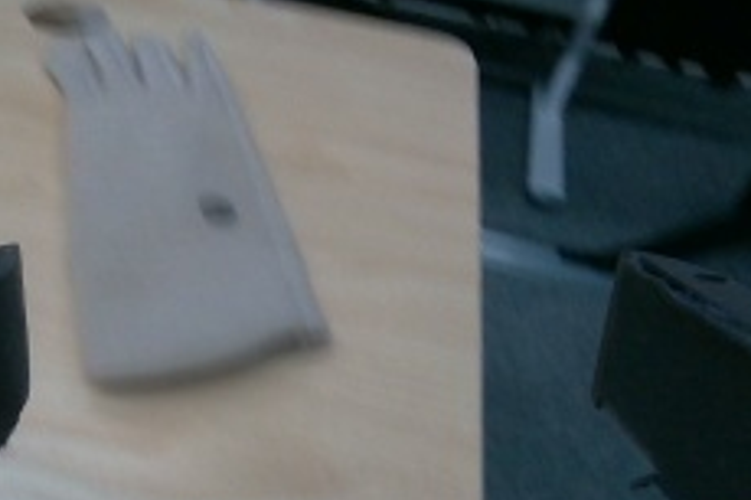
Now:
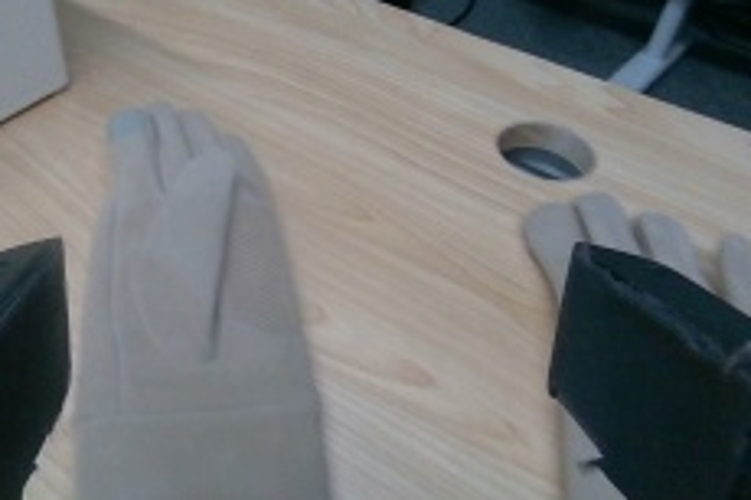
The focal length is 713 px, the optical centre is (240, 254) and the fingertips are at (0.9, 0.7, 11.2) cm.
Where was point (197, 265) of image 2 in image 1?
out of view
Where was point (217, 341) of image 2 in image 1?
out of view
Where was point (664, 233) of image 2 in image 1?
[151, 53]
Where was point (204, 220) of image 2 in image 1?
out of view
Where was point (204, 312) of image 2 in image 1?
out of view
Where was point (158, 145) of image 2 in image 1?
out of view
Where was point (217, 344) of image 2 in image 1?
out of view
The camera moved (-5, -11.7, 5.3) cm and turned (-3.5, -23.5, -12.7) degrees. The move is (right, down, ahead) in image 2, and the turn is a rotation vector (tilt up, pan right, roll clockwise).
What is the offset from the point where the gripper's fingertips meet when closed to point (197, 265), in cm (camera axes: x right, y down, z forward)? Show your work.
In image 1: out of view, so can't triangulate
Estimated depth ≈ 29.3 cm
Right of the camera = (x − centre x) × depth ÷ focal length = (197 − 240) × 29.3 ÷ 713 = -1.8 cm
Down from the camera = (y − centre y) × depth ÷ focal length = (265 − 254) × 29.3 ÷ 713 = 0.5 cm
Offset = (right, down, depth) − fingertips = (-1.8, 0.5, 29.3) − (0.9, 0.7, 11.2) = (-2.7, -0.2, 18.1) cm
If I closed now, would that point be between the fingertips? no
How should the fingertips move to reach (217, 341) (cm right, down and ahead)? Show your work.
In image 1: out of view, so can't triangulate
Estimated depth ≈ 27.0 cm
Right of the camera = (x − centre x) × depth ÷ focal length = (217 − 240) × 27.0 ÷ 713 = -0.9 cm
Down from the camera = (y − centre y) × depth ÷ focal length = (341 − 254) × 27.0 ÷ 713 = 3.3 cm
Offset = (right, down, depth) − fingertips = (-0.9, 3.3, 27.0) − (0.9, 0.7, 11.2) = (-1.8, 2.6, 15.8) cm
If I closed now, would that point be between the fingertips? no
